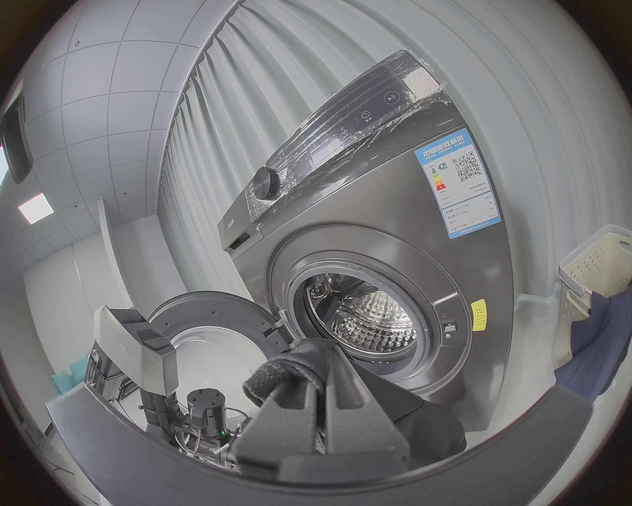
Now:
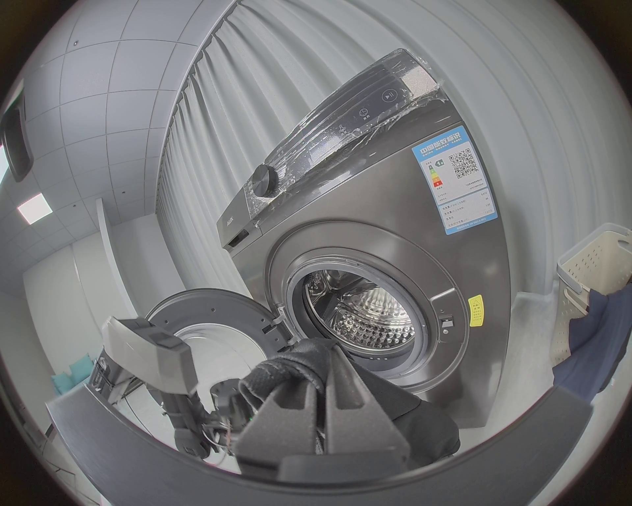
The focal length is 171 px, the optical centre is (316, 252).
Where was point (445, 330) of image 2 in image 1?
[448, 334]
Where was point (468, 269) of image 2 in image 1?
[471, 273]
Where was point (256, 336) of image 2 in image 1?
[257, 339]
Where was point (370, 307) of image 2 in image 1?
[372, 310]
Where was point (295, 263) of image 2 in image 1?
[296, 266]
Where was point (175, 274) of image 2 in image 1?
[177, 276]
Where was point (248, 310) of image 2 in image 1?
[249, 313]
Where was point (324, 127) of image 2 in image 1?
[326, 130]
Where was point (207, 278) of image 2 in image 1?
[208, 280]
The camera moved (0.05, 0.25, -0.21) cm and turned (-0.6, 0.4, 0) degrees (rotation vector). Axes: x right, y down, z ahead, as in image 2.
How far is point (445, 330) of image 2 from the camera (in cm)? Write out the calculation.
Match in image 1: (448, 334)
Lens distortion: too large to triangulate
Depth ≈ 21.9 cm
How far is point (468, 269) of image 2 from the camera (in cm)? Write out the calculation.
Match in image 1: (471, 273)
Lens distortion: too large to triangulate
Depth ≈ 17.3 cm
